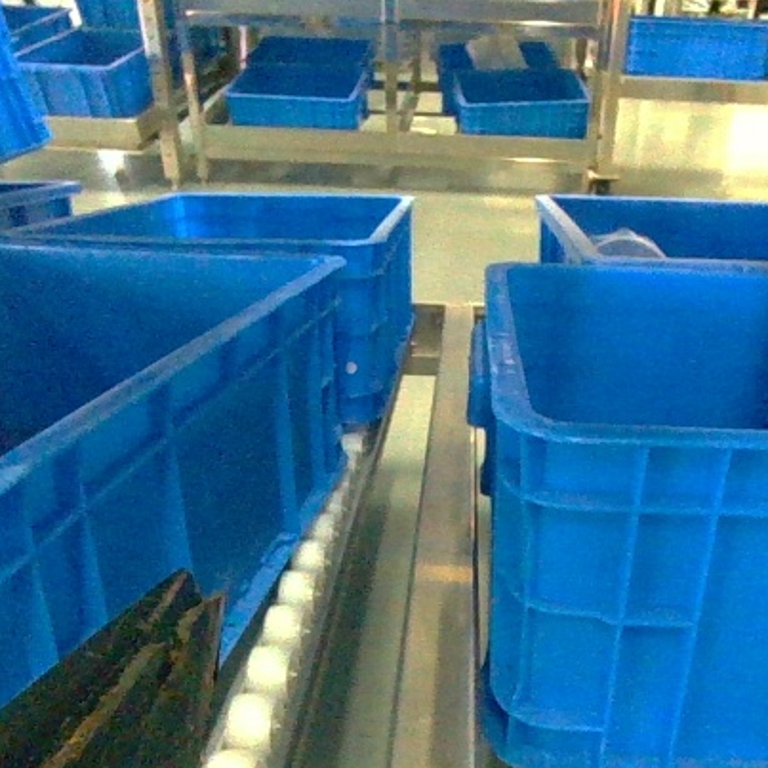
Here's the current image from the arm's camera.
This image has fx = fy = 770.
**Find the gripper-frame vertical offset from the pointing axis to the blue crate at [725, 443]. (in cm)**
6cm down

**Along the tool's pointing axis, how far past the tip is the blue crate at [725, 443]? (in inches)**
Roughly 6in

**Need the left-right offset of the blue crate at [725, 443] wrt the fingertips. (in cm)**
8cm right

